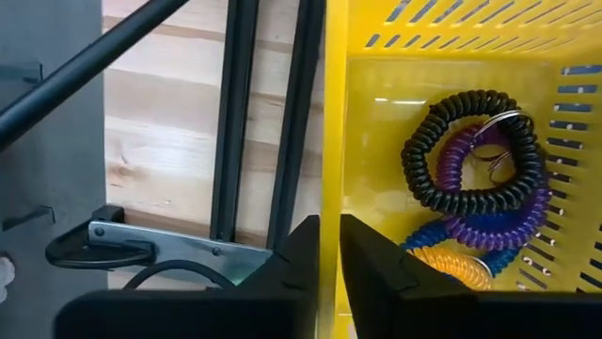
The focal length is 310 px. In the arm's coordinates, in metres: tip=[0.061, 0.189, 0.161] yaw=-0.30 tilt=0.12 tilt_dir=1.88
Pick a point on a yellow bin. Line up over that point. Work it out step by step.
Yellow bin: at (417, 51)
Where the gripper would land: (329, 146)
Error right in the picture ≈ 0.056 m
Error up in the picture ≈ 0.073 m
Picture right, in the arm's axes = (cos(yaw), sin(yaw)) = (cos(-0.30), sin(-0.30)) = (0.955, -0.296)
Picture up, in the arm's axes = (-sin(yaw), cos(yaw)) = (0.296, 0.955)
Move = error right · picture right + error up · picture up = 0.056 · (0.955, -0.296) + 0.073 · (0.296, 0.955) = (0.075, 0.053) m
New position = tip + move = (0.061, 0.189) + (0.075, 0.053) = (0.136, 0.242) m
Length of the move = √(0.075² + 0.053²) = 0.092 m
Lined up before the move (within 0.02 m)? 0.092 ≥ 0.02, so no
